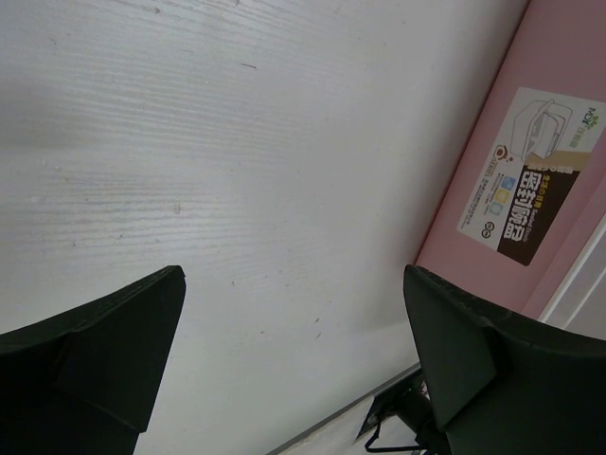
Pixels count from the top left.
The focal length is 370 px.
I'm trying to figure out if pixel (564, 134) or pixel (46, 306) is closer to the camera. Which?
Pixel (46, 306).

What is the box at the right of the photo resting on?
The box is resting on a pale surface with faint wood-like grain.

How far away does the label sticker at pixel (534, 175) sit from the point where this was shot?
Approximately 336 mm.

Estimate how far from the lens pixel (235, 176) is.
Approximately 227 mm.

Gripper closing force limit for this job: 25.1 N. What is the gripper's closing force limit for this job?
The closing force limit is 25.1 N.

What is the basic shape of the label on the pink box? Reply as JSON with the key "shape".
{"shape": "rectangle"}

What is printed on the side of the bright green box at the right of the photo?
The box at the right is pink, not bright green, and its label shows a line drawing of a container and Chinese characters.

